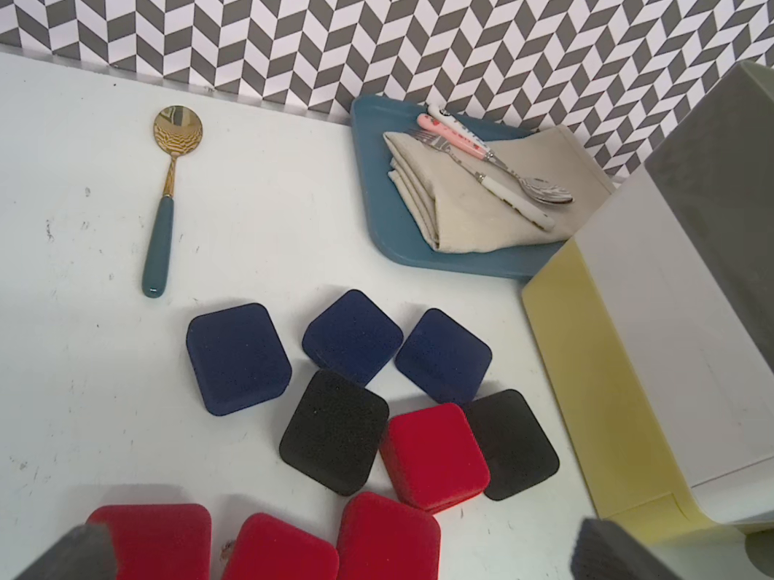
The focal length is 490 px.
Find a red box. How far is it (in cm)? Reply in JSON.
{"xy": [431, 452], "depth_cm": 31.3}
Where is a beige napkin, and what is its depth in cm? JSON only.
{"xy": [464, 218], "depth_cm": 43.8}
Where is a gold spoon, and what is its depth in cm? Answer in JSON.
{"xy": [178, 130], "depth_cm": 44.3}
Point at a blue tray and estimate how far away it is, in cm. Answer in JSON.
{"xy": [382, 115], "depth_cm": 52.5}
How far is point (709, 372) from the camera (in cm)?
27.2
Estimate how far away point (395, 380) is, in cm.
36.1
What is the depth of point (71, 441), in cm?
27.6
